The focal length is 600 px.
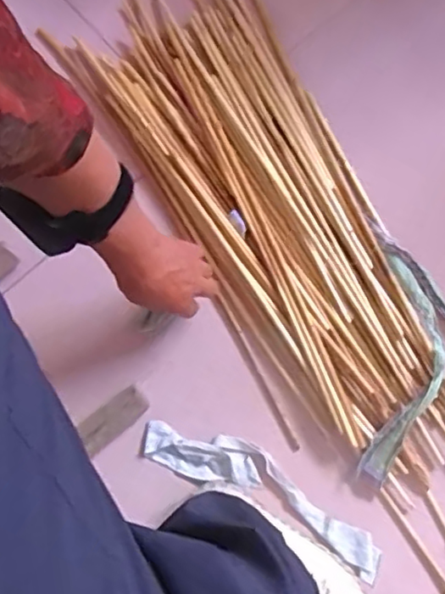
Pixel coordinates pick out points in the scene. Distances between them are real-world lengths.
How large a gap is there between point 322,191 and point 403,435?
0.280 meters

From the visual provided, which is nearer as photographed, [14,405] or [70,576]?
[70,576]

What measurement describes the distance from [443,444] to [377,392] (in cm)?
9.0

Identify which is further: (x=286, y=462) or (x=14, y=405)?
(x=286, y=462)

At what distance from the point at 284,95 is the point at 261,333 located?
28.3 cm

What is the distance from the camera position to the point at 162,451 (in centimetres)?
66.4

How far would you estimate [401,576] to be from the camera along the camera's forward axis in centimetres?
61.4

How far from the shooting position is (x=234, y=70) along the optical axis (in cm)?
70.9

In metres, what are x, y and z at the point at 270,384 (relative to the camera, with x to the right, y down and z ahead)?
(0.058, 0.093, 0.659)

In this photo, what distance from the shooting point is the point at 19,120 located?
1.084ft

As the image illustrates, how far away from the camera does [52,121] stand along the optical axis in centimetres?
35.0

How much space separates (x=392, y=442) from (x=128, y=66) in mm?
523

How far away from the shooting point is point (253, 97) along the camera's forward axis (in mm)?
698

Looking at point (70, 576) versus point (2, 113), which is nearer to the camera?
point (70, 576)

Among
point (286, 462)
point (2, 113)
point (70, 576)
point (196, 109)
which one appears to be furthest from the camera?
point (196, 109)

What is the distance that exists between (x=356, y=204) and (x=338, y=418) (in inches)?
9.34

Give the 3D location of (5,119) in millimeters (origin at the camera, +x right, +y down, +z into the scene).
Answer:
(-107, -92, 319)

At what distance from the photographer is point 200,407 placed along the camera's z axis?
0.669 metres

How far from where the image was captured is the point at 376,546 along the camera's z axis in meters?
0.620

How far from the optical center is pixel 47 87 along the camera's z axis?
347 millimetres

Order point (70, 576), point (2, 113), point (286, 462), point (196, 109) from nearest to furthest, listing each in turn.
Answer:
point (70, 576) → point (2, 113) → point (286, 462) → point (196, 109)

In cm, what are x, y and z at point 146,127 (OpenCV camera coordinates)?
(-8.3, -19.8, 69.9)

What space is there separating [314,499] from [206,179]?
0.371 m
